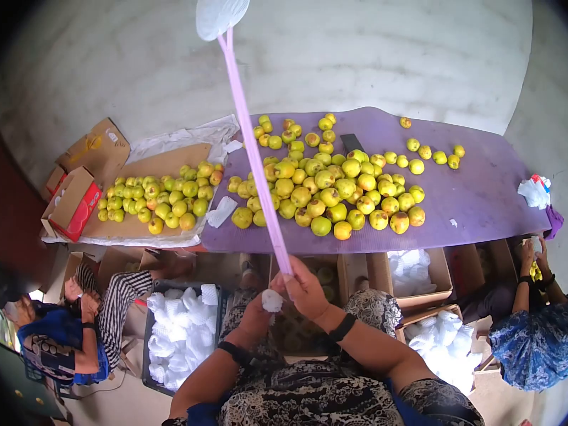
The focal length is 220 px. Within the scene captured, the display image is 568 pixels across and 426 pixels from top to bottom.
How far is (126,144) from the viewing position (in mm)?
1248

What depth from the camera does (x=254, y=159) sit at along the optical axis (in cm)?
32.7

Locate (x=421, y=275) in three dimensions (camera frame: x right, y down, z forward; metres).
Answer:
(0.597, 0.272, 0.785)

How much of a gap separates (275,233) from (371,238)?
1.282ft

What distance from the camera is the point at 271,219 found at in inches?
14.10

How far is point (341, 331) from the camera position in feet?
1.234

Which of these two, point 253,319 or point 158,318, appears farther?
point 158,318

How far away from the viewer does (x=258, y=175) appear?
1.102 ft

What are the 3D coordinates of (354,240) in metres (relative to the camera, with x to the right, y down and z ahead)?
(0.214, 0.084, 0.636)

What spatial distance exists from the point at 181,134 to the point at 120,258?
0.825 m

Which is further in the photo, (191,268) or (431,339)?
(191,268)

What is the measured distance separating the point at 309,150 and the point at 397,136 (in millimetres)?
471

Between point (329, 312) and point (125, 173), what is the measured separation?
4.420 ft

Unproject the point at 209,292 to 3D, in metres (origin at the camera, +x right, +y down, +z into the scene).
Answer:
(-0.269, 0.281, 0.707)

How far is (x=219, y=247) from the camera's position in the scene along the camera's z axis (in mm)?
694

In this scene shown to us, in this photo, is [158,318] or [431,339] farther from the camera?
[158,318]

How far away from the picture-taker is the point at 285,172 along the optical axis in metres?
0.683

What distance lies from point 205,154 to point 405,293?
1.155 m

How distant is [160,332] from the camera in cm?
64.7

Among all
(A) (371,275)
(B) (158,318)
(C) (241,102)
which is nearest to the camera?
(C) (241,102)

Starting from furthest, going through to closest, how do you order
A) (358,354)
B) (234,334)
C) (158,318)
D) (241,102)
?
(158,318) → (234,334) → (358,354) → (241,102)

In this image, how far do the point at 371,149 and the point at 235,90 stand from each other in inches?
29.19

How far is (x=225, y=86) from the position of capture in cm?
95.1
